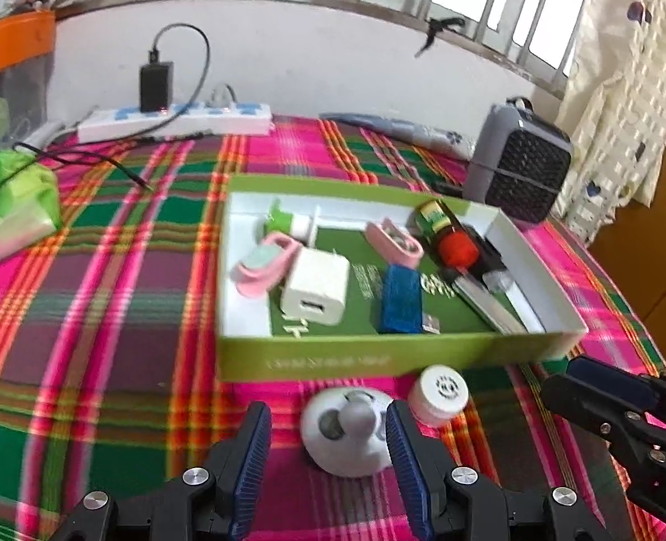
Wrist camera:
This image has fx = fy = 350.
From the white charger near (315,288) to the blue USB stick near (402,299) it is 2 inches.
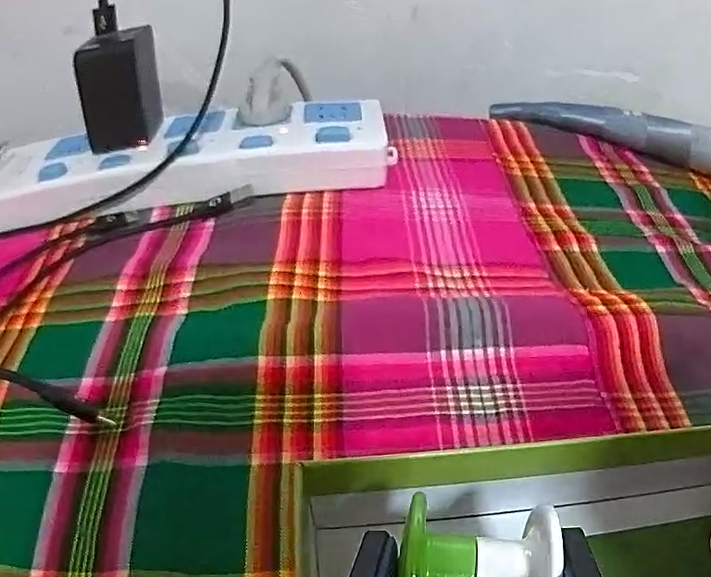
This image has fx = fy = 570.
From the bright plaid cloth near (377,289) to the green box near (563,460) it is 5 inches.
